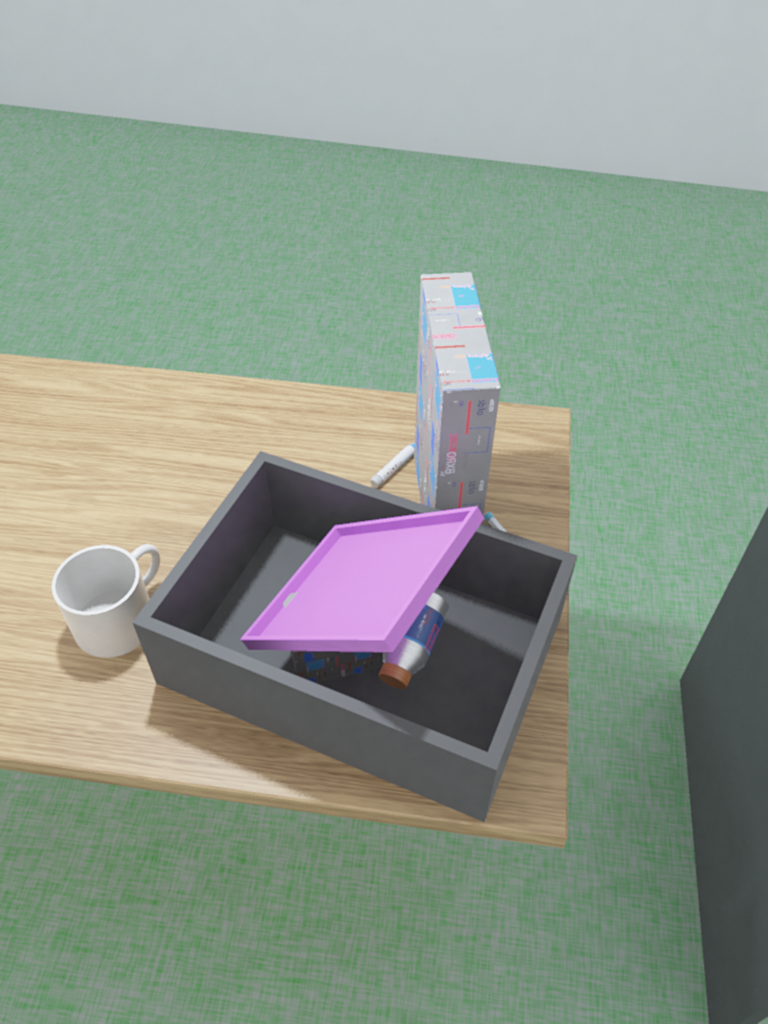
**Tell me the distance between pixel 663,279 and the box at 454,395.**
80.0 inches

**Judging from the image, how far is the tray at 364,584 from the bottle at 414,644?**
3.1 inches

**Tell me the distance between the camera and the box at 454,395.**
33.5 inches

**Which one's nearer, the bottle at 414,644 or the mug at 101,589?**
The bottle

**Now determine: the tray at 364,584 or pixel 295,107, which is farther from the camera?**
Pixel 295,107

